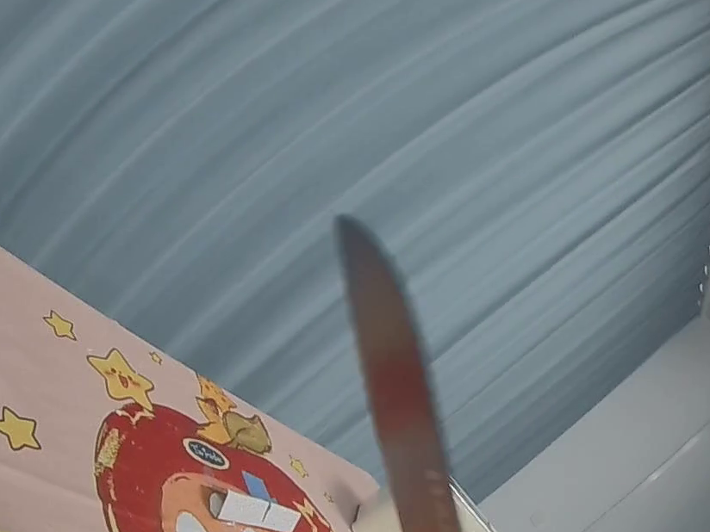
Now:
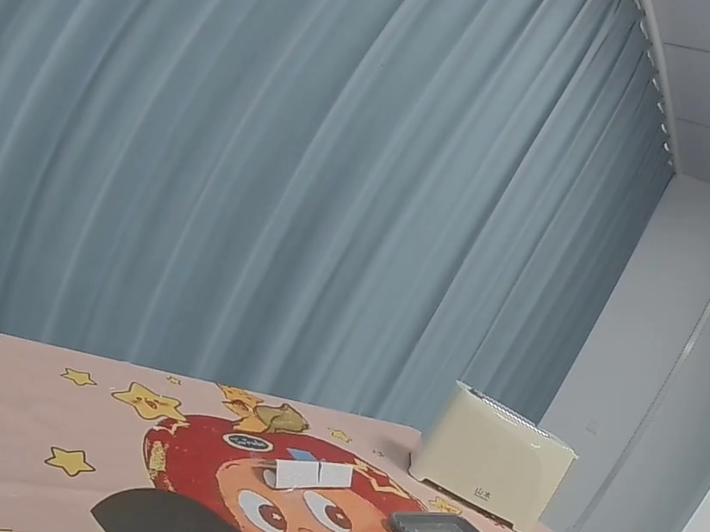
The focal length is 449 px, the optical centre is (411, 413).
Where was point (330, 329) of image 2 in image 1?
[326, 343]
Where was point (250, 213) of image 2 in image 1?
[295, 206]
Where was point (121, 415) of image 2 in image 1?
[88, 385]
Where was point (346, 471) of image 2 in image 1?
[293, 513]
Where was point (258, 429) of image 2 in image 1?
[220, 441]
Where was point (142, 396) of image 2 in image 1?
[118, 368]
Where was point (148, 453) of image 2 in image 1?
[101, 441]
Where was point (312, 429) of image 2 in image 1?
[273, 454]
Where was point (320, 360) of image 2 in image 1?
[305, 368]
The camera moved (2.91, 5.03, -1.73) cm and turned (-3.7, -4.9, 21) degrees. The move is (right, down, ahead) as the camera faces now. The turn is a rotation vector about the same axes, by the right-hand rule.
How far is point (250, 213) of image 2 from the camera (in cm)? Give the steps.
Match in image 1: (295, 206)
Lens distortion: too large to triangulate
Depth by eye: about 100.0 cm
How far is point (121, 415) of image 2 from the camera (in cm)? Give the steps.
Match in image 1: (88, 385)
Lens distortion: too large to triangulate
Depth by eye: about 38.8 cm
